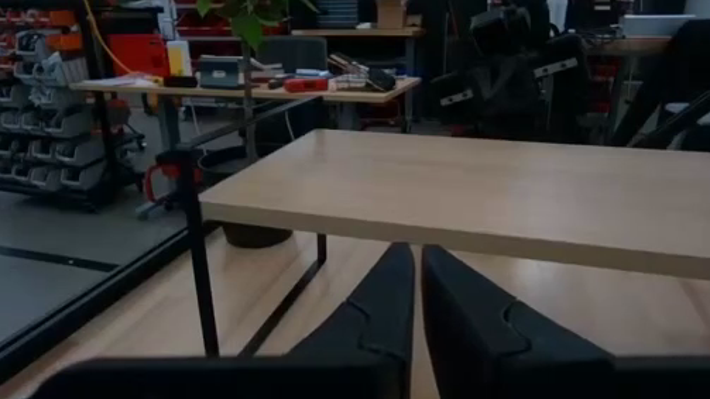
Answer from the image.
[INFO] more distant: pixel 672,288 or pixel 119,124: pixel 119,124
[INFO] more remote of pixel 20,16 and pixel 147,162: pixel 147,162
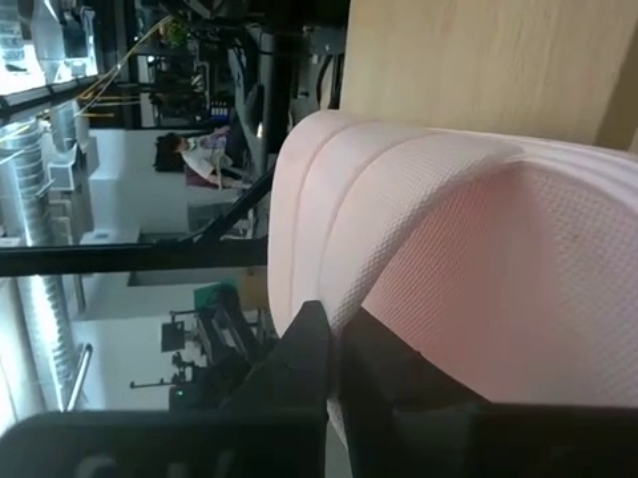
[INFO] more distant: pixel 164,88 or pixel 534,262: pixel 164,88
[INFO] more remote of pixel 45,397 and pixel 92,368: pixel 92,368
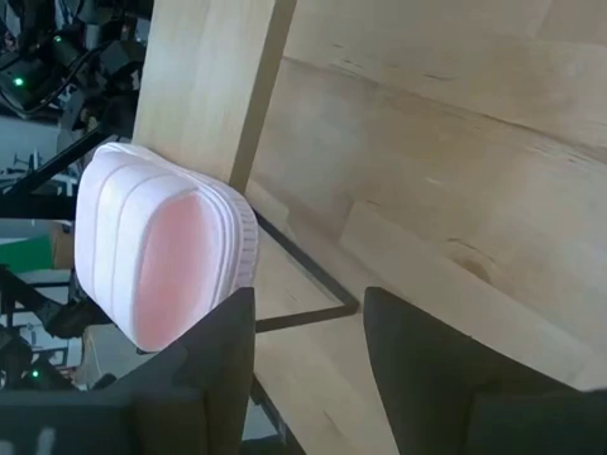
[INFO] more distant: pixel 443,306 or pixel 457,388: pixel 443,306
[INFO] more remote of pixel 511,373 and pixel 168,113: pixel 168,113
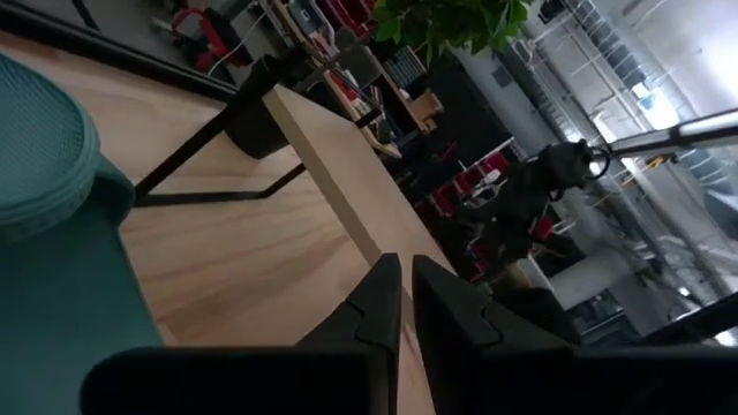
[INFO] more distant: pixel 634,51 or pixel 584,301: pixel 584,301
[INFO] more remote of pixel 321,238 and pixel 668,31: pixel 668,31
